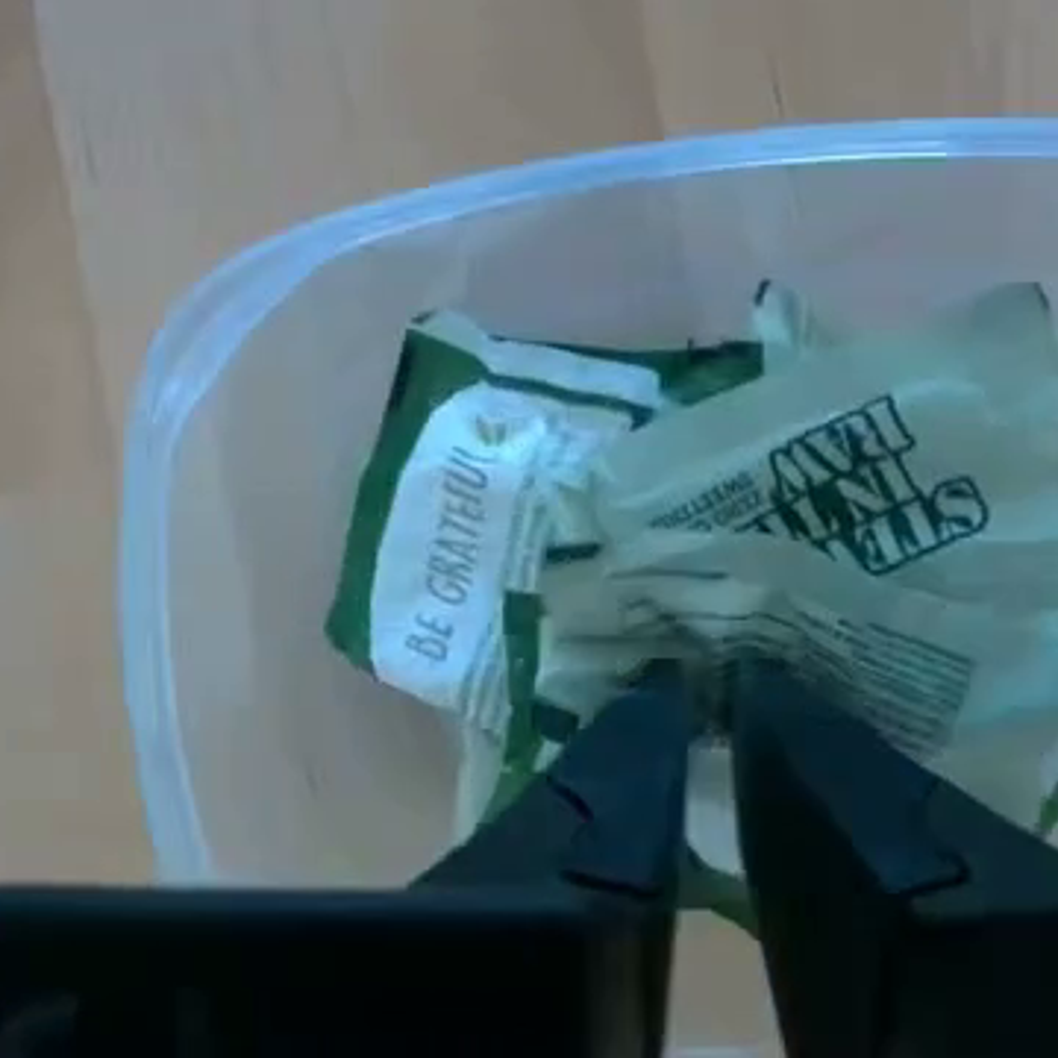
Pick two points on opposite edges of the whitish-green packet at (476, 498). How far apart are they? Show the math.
True size: about 5.1 cm
Opposite edges: (358, 664), (586, 346)
Size in the image = sqrt((586 - 358)^2 + (664 - 346)^2) = 391 px
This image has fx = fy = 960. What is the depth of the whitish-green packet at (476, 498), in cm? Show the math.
Depth = focal length * true size / size in the image = 960 * 5.1 / 391 = 12.5 cm
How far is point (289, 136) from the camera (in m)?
0.15
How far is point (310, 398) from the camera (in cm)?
15.0
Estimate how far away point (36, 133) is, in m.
0.15
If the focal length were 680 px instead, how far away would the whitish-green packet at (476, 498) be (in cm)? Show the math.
Depth = focal length * true size / size in the image = 680 * 5.1 / 391 = 8.9 cm
